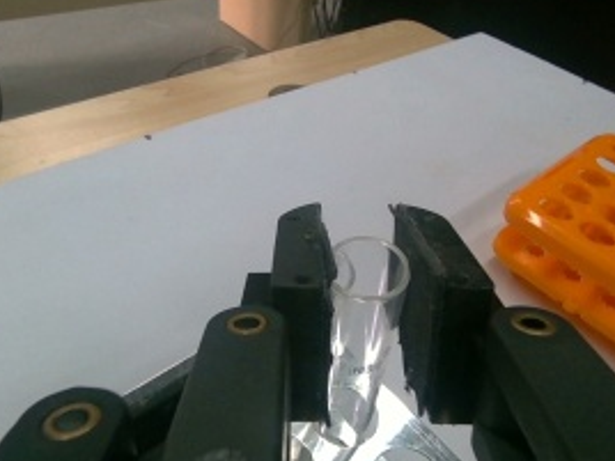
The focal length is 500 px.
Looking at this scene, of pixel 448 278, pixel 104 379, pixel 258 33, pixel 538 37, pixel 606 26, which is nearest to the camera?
pixel 448 278

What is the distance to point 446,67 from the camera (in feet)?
1.552

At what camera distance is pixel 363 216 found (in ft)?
0.992

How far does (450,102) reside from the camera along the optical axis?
0.423 m

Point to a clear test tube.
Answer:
(368, 310)

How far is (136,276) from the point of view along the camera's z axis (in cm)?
25.0

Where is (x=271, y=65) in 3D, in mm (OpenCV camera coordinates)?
(-35, -160, 485)

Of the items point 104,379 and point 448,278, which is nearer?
point 448,278

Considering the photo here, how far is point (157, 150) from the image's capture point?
331mm

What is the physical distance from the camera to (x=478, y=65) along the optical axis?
18.99 inches

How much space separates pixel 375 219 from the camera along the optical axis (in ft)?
0.991

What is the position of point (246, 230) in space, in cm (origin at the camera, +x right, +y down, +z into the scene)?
(-3.5, 0.0, 28.4)

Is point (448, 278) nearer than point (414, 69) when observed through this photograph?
Yes

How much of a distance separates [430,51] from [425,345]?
1.542 ft

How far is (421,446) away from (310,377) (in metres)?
0.134

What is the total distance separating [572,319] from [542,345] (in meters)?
0.222

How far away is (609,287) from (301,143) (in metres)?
0.211

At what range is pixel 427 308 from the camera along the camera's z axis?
0.082m
